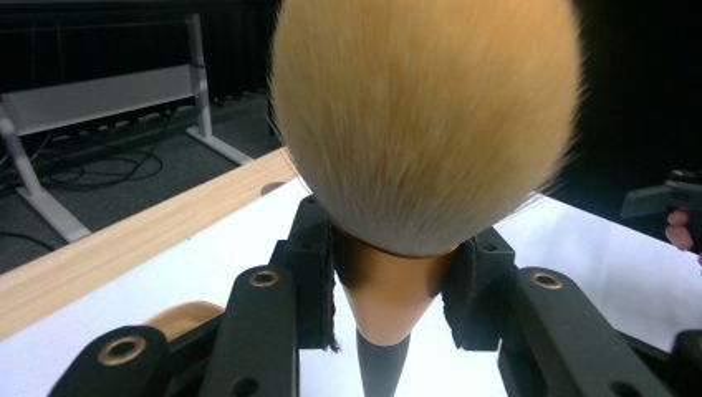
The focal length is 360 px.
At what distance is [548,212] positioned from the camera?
504mm

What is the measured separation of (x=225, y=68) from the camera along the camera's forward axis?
2174 millimetres

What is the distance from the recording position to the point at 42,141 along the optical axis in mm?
1534

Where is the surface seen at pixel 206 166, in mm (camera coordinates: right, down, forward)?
(-696, -157, 1721)

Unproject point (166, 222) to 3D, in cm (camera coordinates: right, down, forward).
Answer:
(-21.7, 2.8, 42.1)

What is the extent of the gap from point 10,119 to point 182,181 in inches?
23.74

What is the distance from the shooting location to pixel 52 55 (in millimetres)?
1305

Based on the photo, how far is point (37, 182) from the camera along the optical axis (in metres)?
1.36

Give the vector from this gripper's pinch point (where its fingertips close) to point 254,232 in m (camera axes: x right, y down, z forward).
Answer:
(-0.117, 0.030, 0.283)

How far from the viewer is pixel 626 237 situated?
1.564ft

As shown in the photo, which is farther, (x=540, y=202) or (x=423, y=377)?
(x=540, y=202)

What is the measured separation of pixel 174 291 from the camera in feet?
1.05

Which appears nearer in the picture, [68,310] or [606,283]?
[68,310]

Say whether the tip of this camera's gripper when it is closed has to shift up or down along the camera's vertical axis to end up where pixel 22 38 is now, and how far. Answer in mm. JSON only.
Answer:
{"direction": "up", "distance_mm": 555}

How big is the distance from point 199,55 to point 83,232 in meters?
0.89

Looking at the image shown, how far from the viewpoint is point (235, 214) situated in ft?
1.37

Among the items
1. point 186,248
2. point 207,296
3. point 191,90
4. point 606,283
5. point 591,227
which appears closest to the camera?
point 207,296

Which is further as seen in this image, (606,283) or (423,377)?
(606,283)

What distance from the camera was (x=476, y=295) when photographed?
3.21 inches

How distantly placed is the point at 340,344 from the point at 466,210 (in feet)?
0.87

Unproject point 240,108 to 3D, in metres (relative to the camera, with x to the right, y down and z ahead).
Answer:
(-0.697, -0.573, 2.270)

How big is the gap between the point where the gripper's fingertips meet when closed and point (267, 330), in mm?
60

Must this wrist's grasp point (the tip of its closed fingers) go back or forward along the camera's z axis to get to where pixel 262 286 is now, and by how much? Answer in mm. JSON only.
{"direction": "back", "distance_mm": 42}

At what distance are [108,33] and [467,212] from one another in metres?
1.78

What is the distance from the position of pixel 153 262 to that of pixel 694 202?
1.613 feet

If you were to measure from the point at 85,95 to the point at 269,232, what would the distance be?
1.48 meters

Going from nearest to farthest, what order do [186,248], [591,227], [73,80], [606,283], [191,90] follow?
[186,248], [606,283], [591,227], [73,80], [191,90]
